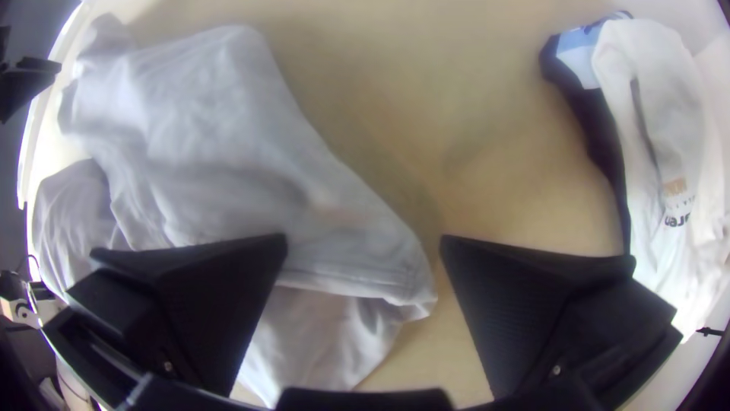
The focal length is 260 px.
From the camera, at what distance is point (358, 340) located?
0.358ft

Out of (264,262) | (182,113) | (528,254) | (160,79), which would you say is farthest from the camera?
(160,79)

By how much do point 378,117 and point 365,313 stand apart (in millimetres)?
109

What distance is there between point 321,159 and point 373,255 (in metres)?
0.045

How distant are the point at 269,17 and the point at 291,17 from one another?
20mm

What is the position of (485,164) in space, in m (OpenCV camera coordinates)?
(0.074, -0.006, 0.150)

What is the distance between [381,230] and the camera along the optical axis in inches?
4.03

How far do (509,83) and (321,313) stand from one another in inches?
7.27

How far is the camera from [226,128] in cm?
10.5

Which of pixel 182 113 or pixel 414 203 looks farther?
pixel 414 203

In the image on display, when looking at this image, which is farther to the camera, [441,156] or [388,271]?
[441,156]

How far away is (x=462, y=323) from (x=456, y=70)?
165 millimetres

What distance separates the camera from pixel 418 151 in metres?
0.152

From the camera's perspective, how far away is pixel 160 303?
0.120ft

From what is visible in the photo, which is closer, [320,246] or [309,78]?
[320,246]

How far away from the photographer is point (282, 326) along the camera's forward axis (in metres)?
0.099

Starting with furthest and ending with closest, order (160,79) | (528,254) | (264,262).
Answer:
1. (160,79)
2. (264,262)
3. (528,254)

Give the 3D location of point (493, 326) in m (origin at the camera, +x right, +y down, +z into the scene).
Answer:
(0.042, 0.050, 0.068)

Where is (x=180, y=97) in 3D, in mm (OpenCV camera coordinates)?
(-99, -42, 110)

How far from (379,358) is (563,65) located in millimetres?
227

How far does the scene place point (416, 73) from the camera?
0.160 meters

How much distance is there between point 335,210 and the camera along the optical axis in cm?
10.2

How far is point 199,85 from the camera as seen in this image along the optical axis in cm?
12.4
